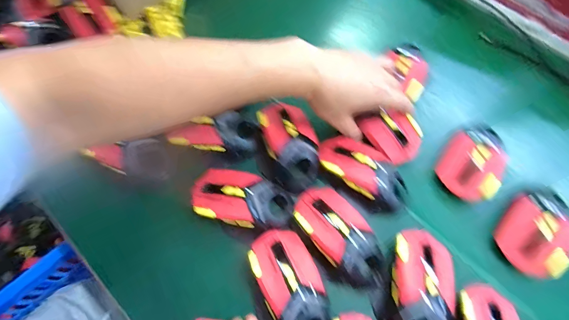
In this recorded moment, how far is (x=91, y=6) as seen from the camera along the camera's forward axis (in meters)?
0.46

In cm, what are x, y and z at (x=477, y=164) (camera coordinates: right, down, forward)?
(23.8, 0.5, 38.0)

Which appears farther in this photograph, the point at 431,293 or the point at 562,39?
the point at 562,39

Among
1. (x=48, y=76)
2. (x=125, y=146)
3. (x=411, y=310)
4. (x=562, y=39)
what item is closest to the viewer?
(x=48, y=76)

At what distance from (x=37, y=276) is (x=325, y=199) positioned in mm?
440

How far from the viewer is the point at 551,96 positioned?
53.3cm

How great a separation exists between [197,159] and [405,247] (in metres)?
0.26

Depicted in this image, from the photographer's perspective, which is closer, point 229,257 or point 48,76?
point 48,76

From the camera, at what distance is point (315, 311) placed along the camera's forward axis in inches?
11.80

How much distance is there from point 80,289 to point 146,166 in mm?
251

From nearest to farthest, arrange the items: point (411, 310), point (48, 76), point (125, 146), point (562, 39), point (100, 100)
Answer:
point (48, 76)
point (100, 100)
point (411, 310)
point (125, 146)
point (562, 39)

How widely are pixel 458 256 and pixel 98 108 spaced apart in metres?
0.42

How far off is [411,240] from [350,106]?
0.16m

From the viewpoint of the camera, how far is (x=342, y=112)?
357 millimetres

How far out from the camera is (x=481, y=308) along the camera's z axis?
0.31 m

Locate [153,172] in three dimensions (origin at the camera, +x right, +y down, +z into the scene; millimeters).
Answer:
(-159, 15, 375)

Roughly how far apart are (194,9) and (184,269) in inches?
17.79

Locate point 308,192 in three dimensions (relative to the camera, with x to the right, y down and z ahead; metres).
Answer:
(0.028, 0.038, 0.363)

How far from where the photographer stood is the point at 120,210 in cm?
36.6

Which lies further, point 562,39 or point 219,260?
point 562,39

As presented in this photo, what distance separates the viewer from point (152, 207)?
374 mm

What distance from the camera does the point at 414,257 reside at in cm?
32.2

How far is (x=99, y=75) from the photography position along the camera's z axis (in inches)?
9.15
